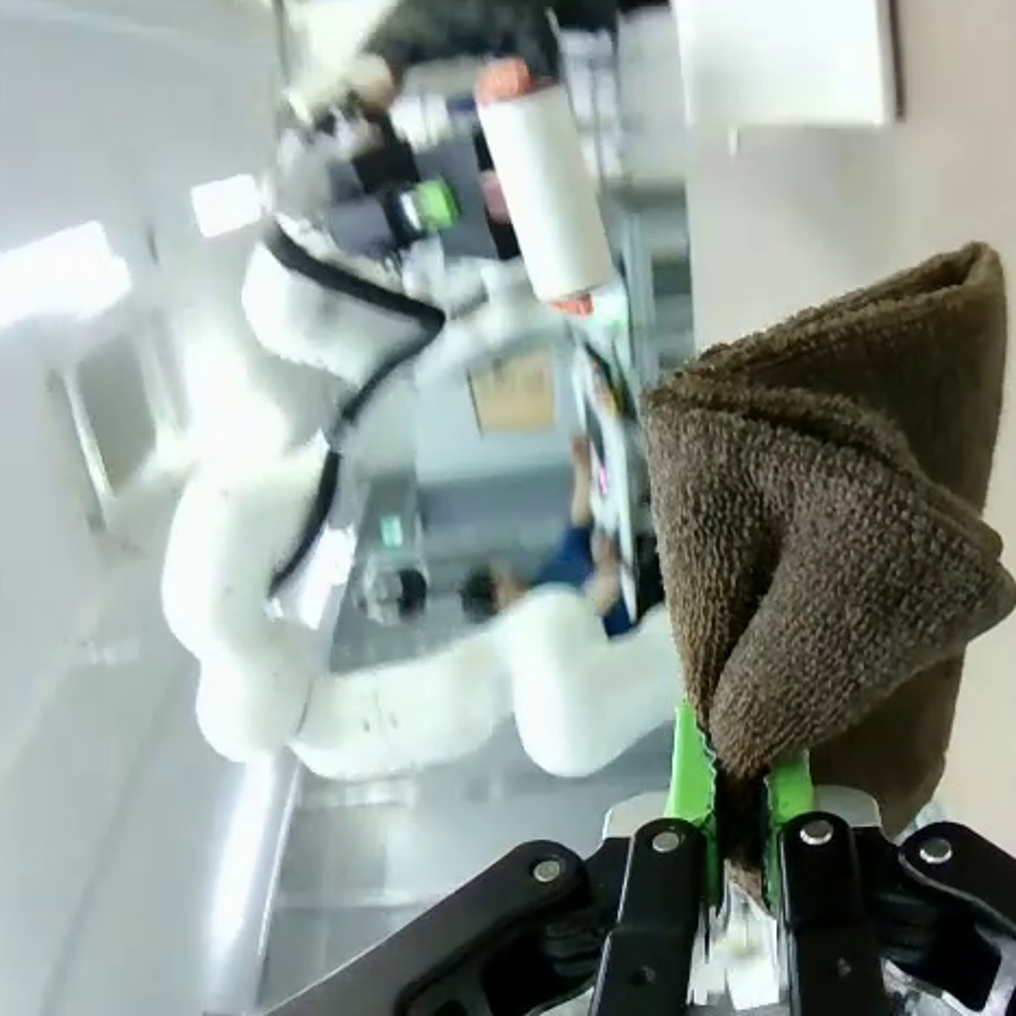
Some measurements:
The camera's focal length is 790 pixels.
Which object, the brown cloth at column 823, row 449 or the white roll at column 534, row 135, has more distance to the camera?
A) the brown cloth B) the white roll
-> B
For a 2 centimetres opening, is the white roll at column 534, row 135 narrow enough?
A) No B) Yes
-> A
